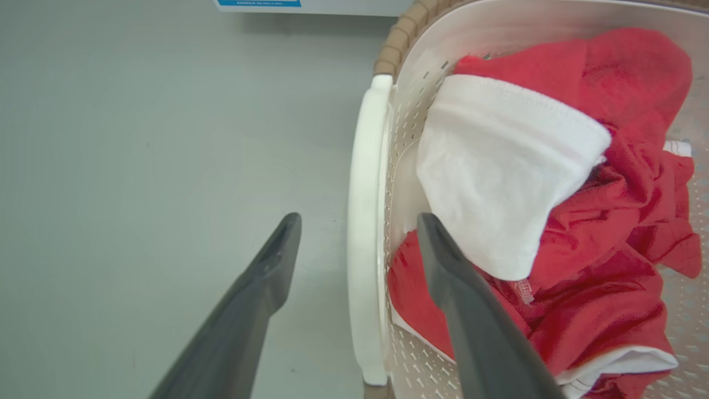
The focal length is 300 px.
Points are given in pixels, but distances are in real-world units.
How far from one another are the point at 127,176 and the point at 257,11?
205 millimetres

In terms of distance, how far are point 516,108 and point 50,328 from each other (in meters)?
0.419

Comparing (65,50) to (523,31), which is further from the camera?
(65,50)

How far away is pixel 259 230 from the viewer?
0.936 ft

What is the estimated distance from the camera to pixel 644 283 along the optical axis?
16.4 centimetres

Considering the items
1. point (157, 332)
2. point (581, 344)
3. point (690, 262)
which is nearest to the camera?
point (581, 344)

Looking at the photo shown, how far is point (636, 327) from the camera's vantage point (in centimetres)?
14.2

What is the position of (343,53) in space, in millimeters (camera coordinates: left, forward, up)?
(11, 313, 151)

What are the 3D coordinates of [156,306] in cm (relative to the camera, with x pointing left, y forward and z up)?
(18.6, 27.1, -10.1)

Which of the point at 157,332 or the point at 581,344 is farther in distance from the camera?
the point at 157,332

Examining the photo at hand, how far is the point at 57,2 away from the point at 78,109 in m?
0.135

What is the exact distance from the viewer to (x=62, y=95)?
0.303m

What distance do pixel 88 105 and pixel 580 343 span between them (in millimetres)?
456

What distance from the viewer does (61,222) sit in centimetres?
28.3

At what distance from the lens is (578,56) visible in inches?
5.71

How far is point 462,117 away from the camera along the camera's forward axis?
5.65 inches

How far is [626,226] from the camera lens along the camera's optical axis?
0.493ft

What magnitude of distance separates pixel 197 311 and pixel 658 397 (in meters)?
0.351

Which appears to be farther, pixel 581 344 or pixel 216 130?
pixel 216 130

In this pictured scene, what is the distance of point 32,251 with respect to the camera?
0.909 feet

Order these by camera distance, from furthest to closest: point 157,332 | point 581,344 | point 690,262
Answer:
point 157,332 → point 690,262 → point 581,344

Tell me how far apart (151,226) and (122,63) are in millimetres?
177

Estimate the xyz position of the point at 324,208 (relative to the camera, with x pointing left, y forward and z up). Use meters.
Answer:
(0.029, 0.289, -0.009)
